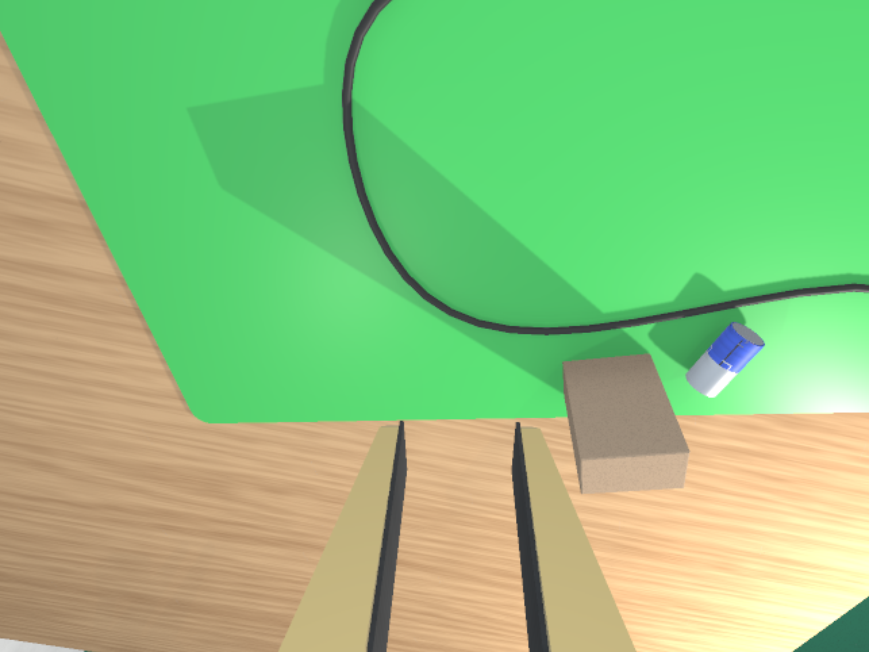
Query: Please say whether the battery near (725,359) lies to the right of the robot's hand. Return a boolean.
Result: true
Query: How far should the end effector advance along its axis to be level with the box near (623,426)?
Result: 18.6 cm in the pointing direction.
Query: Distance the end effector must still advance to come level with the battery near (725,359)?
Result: Approx. 23.4 cm.
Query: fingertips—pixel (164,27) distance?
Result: I'd put it at 31.1 cm.
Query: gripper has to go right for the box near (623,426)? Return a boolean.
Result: true
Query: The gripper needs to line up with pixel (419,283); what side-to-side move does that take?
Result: From here, 2.8 cm left.
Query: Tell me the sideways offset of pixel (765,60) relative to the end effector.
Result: Just about 15.8 cm right.
